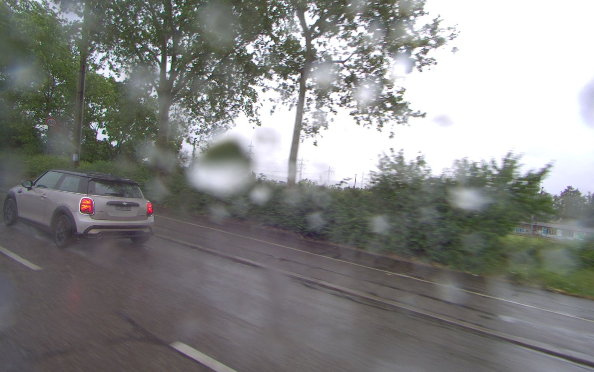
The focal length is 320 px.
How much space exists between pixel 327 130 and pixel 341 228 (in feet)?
21.2

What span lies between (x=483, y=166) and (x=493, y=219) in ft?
4.56

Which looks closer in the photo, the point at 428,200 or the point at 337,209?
the point at 428,200

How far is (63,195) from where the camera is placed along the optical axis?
591 centimetres

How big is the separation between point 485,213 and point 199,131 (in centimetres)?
1695

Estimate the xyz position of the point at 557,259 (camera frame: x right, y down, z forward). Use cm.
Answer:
(753, 203, 914)

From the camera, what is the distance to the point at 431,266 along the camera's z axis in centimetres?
867

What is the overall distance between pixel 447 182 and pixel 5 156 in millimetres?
32022

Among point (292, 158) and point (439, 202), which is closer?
point (439, 202)

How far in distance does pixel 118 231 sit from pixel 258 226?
6356 mm

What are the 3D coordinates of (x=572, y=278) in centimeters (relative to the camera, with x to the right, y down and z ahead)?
(675, 219, 776)

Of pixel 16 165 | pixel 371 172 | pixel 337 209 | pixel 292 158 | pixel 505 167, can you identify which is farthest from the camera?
pixel 16 165

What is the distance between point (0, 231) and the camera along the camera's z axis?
22.0 ft

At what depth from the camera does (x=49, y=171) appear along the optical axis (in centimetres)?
2090

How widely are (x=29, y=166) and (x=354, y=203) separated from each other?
23.7 m

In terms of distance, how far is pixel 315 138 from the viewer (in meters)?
16.0

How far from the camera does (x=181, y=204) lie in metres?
14.0

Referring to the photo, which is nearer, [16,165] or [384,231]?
[384,231]

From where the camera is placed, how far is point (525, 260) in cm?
926

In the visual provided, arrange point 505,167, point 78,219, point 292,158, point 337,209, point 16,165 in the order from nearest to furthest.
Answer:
point 78,219
point 505,167
point 337,209
point 292,158
point 16,165

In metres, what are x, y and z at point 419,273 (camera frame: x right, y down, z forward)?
(2.92, 2.02, 7.57)

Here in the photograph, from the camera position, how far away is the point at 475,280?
8.04m

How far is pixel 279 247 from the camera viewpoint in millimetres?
8611
